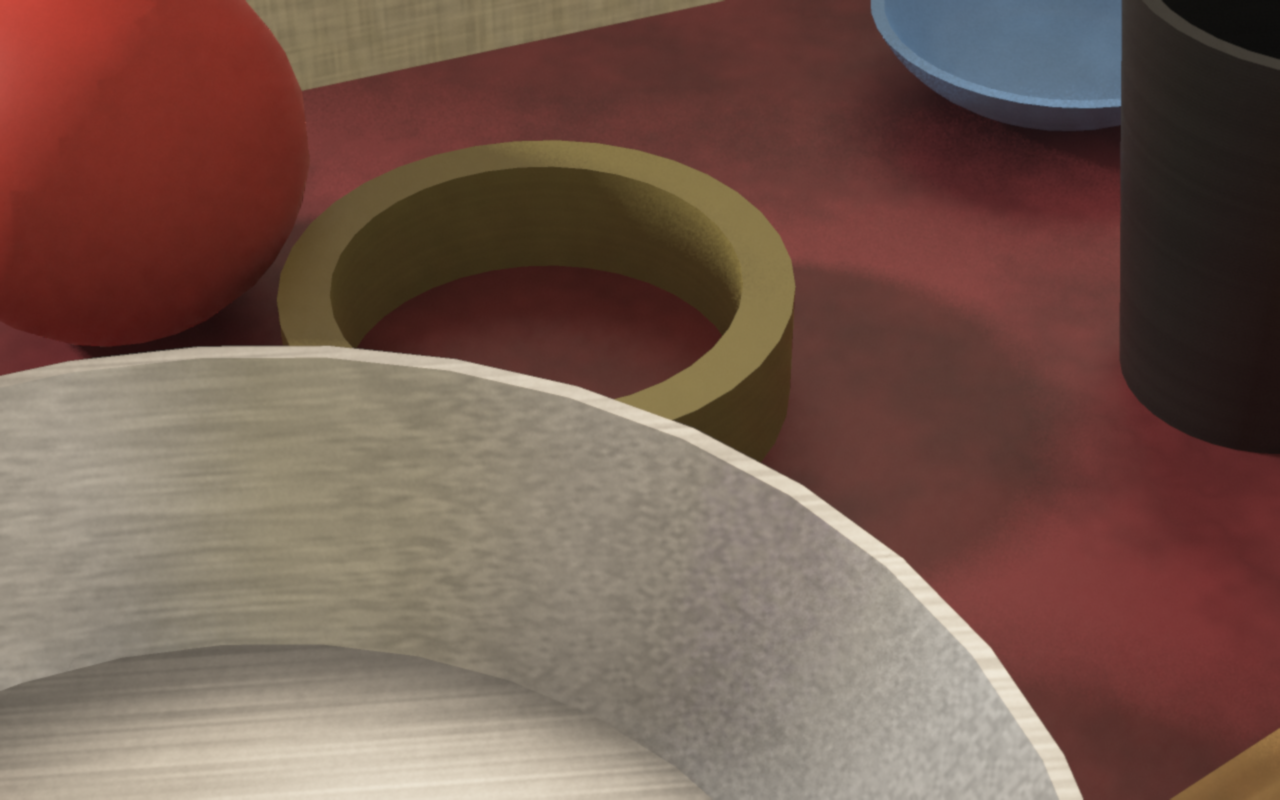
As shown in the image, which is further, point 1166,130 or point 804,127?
point 804,127

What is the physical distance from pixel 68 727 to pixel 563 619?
0.080 metres

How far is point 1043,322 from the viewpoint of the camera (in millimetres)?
443

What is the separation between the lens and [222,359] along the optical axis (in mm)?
361

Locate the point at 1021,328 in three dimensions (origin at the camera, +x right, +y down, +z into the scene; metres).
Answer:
(0.075, -0.014, 0.441)

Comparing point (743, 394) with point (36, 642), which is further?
point (743, 394)

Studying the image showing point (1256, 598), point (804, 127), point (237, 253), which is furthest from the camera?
point (804, 127)

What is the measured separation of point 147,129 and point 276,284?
0.067m

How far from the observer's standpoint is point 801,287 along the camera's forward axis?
452mm

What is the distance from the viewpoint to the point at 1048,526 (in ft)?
1.301

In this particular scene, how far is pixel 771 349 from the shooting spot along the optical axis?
0.397 metres

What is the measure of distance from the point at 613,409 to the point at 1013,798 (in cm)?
9.1

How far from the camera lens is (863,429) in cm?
41.8

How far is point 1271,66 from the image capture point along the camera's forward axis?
354 mm

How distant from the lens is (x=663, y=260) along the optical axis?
17.61 inches

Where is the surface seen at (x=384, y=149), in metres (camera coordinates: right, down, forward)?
(-0.056, -0.055, 0.492)
